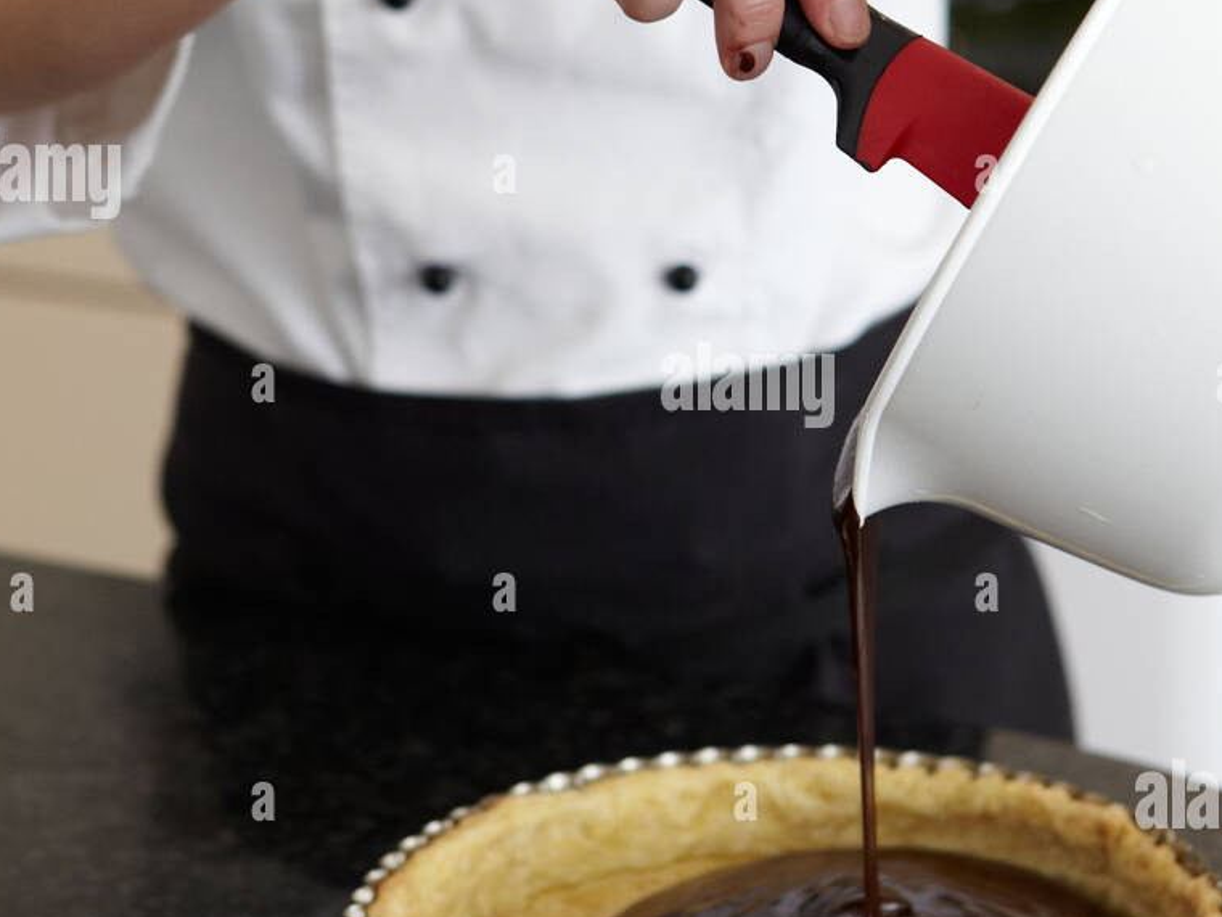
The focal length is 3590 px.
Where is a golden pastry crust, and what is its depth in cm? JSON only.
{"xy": [693, 821], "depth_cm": 115.8}
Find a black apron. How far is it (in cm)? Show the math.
Position in the image: (600, 536)
Endpoints: (171, 449), (1049, 616)
Span in the image = √((1049 − 171)² + (616 − 449)²) = 894 px
Physical span ≈ 36.2 cm
Distance from the camera = focal length × physical span ÷ span in the image = 3590 × 36.2 ÷ 894 = 145.4 cm
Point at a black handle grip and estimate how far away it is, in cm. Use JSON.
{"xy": [809, 42], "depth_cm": 98.4}
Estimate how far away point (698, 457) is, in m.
1.44
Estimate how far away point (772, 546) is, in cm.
146.0
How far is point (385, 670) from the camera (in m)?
1.37
